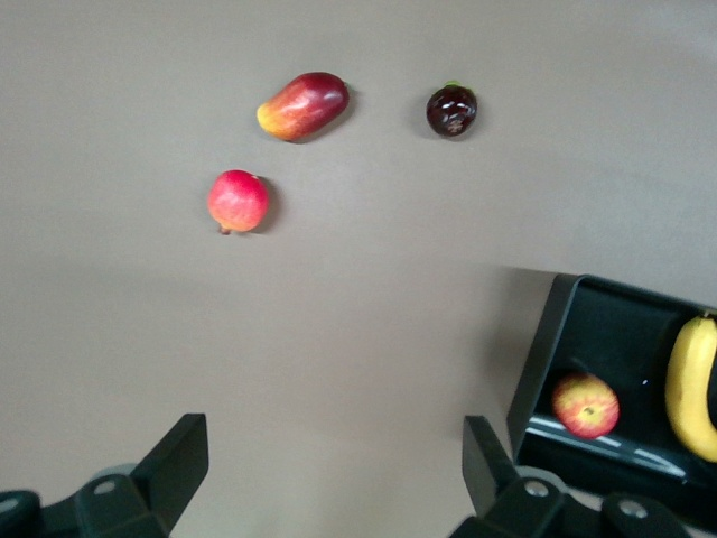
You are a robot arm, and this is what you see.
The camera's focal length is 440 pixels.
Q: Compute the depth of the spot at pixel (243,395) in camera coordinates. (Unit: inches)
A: 25.6 inches.
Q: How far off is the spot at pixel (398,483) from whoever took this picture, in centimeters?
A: 63.1 centimeters.
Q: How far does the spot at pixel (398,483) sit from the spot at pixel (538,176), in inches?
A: 18.5 inches.
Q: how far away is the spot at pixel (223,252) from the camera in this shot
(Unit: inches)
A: 24.7 inches.
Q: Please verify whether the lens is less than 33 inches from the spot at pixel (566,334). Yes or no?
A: Yes.
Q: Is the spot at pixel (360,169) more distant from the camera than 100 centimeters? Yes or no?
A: No.
